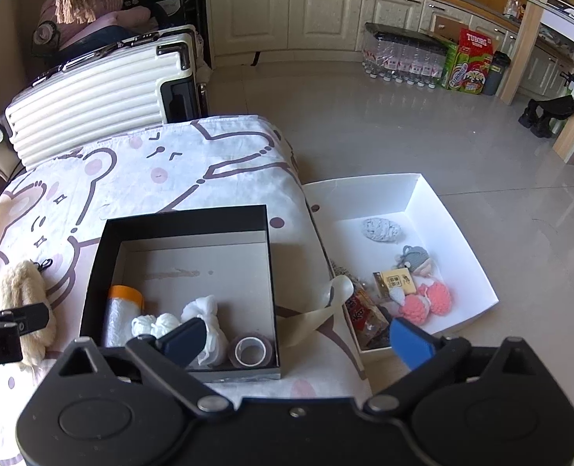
In camera coordinates, the white cardboard tray located at column 451, row 227 has a depth of 48 centimeters.
Pixel column 292, row 106 is more remote from the camera than pixel column 128, row 50 by 52 centimeters.
Along the optical axis, pixel column 483, row 110 lies beyond the orange cap located at column 127, row 295 by 85 centimeters.
